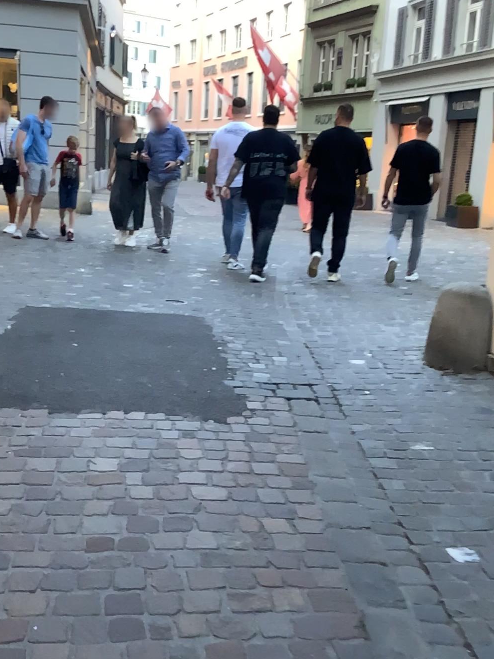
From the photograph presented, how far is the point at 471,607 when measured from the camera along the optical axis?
2.25 metres

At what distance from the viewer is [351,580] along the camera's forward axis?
2.35 m

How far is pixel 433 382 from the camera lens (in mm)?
4373

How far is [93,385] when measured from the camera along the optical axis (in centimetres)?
391

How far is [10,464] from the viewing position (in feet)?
9.61

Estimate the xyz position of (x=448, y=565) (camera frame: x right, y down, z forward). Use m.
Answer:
(0.62, 0.73, 2.47)

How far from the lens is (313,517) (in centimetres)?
274

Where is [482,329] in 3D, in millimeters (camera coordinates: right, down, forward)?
(1367, 2, 4662)

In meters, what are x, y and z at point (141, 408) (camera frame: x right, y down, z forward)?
(-0.48, 0.36, 3.67)

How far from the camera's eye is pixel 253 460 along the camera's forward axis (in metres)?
3.18

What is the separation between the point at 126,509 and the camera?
2654 mm

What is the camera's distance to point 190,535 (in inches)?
99.0
